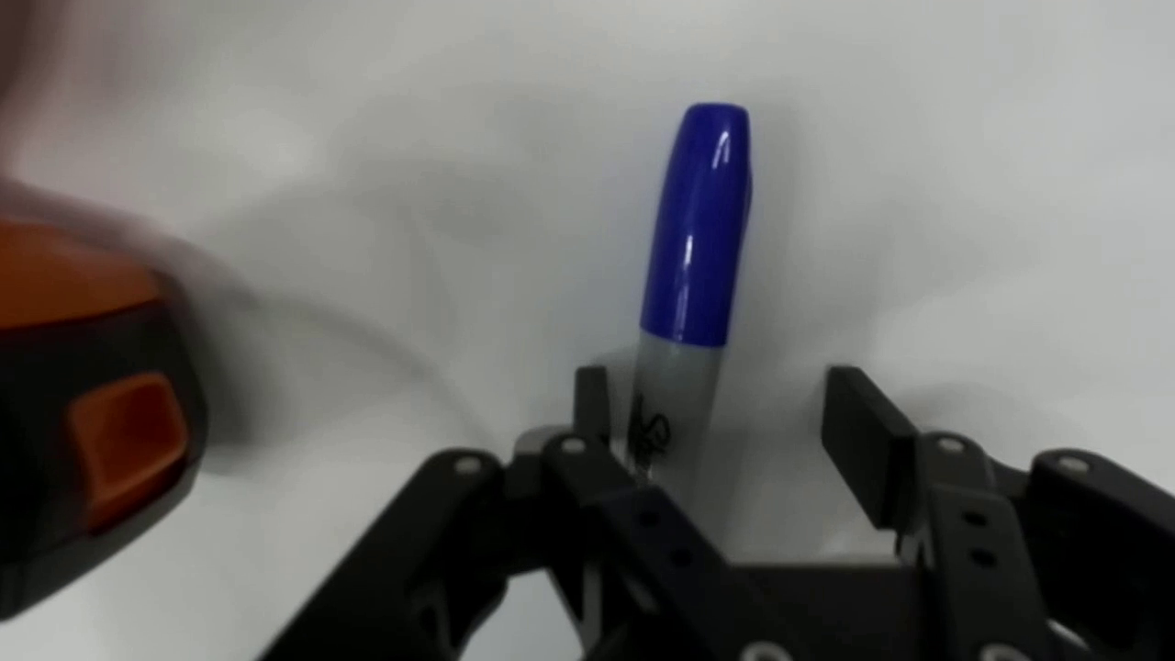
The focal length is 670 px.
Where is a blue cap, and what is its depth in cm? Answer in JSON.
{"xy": [708, 177], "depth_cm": 13.4}
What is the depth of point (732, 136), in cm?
13.3
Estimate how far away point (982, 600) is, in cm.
7.8
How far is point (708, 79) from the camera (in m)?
0.145
